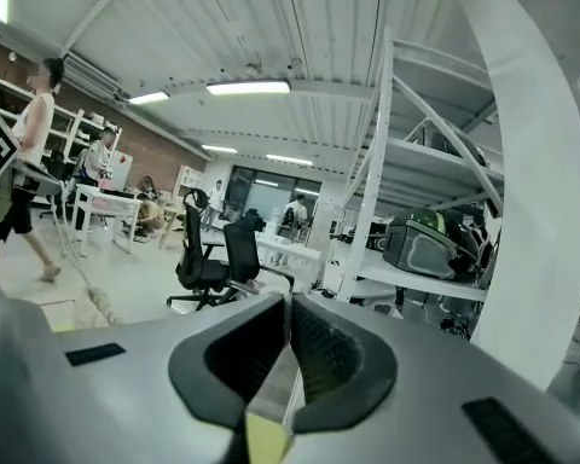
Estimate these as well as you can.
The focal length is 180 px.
the point at (x=359, y=61) depth - 1.3 meters.
the point at (x=288, y=276) z distance from camera - 1.5 meters.
the point at (x=383, y=190) depth value - 1.1 meters.
depth to the point at (x=242, y=172) - 4.8 meters.
estimated depth of the point at (x=125, y=162) - 3.1 meters.
closer to viewer the point at (x=222, y=64) vs the point at (x=394, y=279) - The point at (x=394, y=279).
the point at (x=288, y=276)–the point at (x=222, y=64) distance - 2.8 meters.
range the point at (x=359, y=61) to the point at (x=242, y=172) - 4.0 meters.
